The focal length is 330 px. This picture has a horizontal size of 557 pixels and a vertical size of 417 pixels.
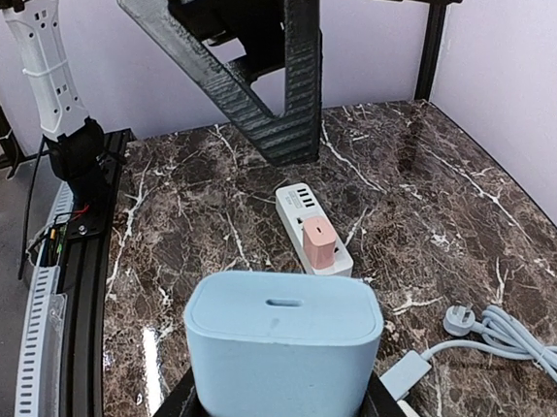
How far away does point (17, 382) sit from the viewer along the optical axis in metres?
0.28

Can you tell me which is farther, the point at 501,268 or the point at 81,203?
the point at 81,203

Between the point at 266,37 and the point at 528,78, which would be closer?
the point at 266,37

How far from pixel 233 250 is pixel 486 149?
57.0 centimetres

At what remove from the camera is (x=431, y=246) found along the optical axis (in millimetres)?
424

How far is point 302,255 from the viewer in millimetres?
403

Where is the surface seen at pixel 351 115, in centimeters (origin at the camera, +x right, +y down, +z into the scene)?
(15.6, -19.7, 67.8)

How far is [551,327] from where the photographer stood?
31.6 centimetres

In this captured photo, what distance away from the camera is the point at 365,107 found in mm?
705

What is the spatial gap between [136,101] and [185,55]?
0.64 metres

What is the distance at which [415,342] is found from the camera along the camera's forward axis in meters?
0.33

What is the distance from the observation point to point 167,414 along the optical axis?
0.213 feet

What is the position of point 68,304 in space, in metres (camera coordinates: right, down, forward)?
(-0.278, 0.126, 0.367)

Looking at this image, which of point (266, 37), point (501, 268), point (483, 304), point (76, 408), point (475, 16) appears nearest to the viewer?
point (266, 37)

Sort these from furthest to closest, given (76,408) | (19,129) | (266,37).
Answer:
(19,129)
(76,408)
(266,37)

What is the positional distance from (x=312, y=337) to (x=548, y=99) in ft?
2.07

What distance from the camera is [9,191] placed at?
0.54m

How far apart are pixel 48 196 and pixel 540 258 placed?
0.85 meters

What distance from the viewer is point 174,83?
0.64 metres

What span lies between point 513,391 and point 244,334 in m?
0.39

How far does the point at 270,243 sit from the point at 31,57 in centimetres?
39.5

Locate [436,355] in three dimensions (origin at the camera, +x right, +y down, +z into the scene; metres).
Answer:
(0.175, 0.163, 0.316)

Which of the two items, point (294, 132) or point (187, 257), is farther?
point (187, 257)
